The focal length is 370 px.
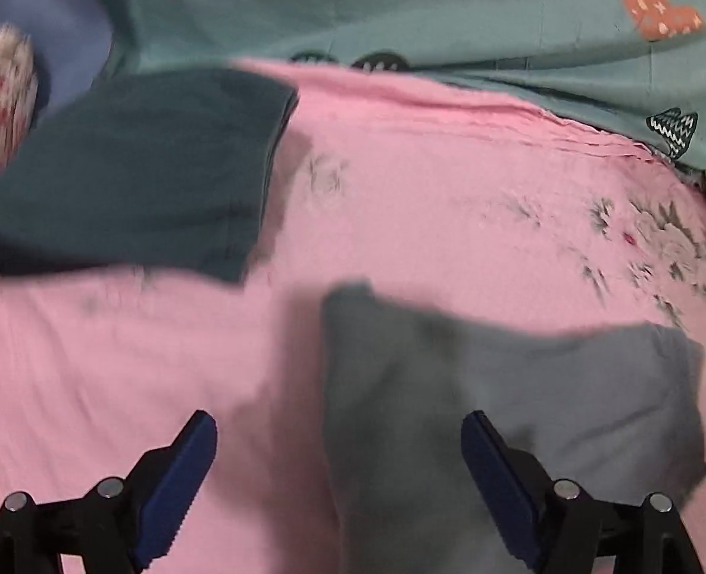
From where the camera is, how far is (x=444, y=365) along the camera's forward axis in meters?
0.17

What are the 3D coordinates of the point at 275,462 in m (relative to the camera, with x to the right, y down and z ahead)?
(-0.037, 0.084, 0.160)

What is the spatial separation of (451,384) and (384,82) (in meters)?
0.29

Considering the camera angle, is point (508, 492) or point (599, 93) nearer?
point (508, 492)

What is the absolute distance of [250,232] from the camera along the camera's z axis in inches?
7.60

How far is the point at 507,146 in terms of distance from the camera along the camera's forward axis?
13.17 inches

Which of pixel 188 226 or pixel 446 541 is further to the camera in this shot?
pixel 188 226

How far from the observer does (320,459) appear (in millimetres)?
164

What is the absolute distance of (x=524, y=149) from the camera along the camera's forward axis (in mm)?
338

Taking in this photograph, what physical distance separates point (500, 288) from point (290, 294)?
13.8cm

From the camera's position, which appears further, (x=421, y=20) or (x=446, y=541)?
(x=421, y=20)

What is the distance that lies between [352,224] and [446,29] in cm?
27.6

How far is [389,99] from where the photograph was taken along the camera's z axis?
1.093ft

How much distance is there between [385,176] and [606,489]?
274 mm

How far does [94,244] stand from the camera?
0.558 ft

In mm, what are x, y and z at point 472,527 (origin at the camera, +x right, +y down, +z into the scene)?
(52, 99, 124)

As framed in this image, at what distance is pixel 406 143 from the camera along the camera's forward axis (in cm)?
31.2
